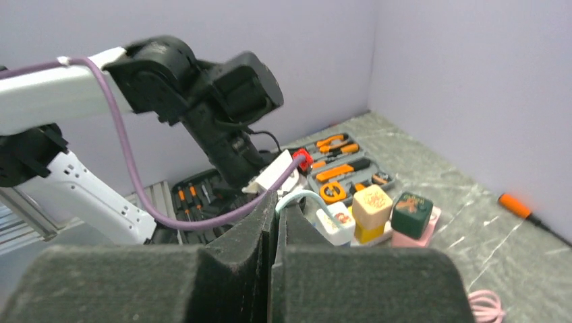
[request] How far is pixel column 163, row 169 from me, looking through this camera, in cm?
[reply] About 81.9 centimeters.
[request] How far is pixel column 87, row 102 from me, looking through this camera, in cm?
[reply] About 31.3 centimeters.
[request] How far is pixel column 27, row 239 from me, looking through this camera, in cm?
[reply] About 71.4 centimeters.
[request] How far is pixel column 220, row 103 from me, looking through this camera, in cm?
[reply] About 32.0 centimeters.
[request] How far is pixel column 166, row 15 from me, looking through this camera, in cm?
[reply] About 61.3 centimeters.
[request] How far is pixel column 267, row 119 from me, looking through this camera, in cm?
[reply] About 88.4 centimeters.
